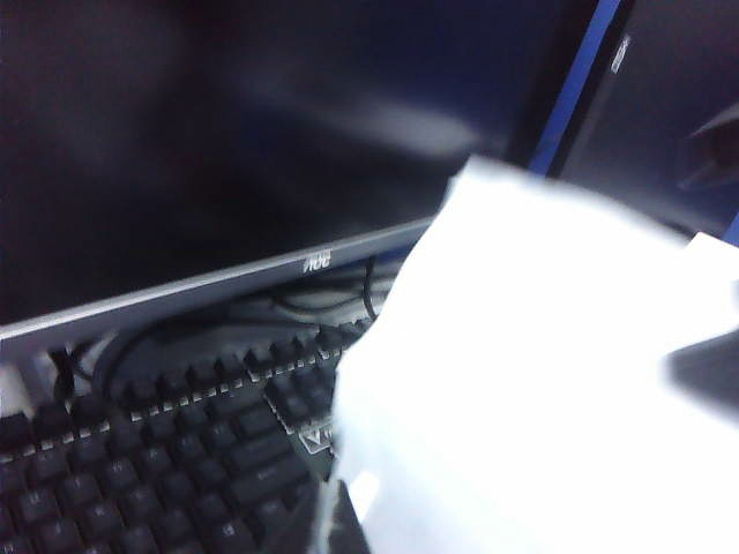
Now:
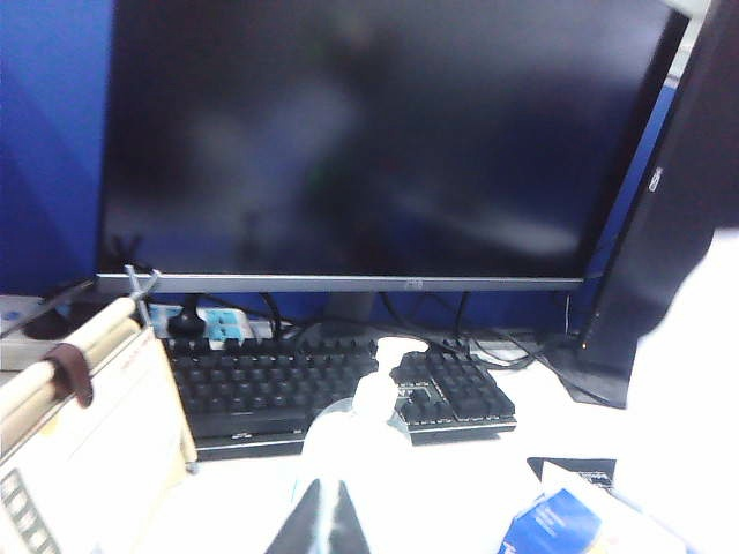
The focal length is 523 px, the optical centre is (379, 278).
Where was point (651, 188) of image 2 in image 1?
[614, 69]
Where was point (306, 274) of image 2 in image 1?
[100, 301]
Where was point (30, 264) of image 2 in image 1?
out of view
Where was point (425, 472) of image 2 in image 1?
out of view
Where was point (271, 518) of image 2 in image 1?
out of view
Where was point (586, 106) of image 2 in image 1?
out of view
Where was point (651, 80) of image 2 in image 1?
out of view
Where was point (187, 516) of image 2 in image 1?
out of view
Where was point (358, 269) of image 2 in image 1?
[214, 262]
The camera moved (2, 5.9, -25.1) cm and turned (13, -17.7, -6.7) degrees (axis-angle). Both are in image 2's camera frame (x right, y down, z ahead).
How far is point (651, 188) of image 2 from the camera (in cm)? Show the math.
In image 1: (614, 69)
Lens distortion: small
With the camera's turn undone = (614, 69) rotated by (-13, 17.7, 6.7) degrees = (844, 210)
Parallax in x = 844 - 651 = 193 px
Pixels from centre = 844 - 379 = 465 px
Depth = (focal length * move right - pixels from centre * move ahead) / parallax = (523 * 2 - 465 * (-25.1)) / 193 = (1046 - (-11671.5)) / 193 = 12717.5 / 193 = 65.9 cm
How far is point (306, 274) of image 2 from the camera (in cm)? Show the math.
In image 1: (100, 301)
Lens distortion: small
With the camera's turn undone = (100, 301) rotated by (-13, 17.7, 6.7) degrees = (271, 393)
Parallax in y = 393 - 274 = 119 px
Pixels from centre = 393 - 278 = 115 px
Depth = (focal length * move down - pixels from centre * move ahead) / parallax = (523 * 5.9 - 115 * (-25.1)) / 119 = (3085.7 - (-2886.5)) / 119 = 5972.2 / 119 = 50.2 cm
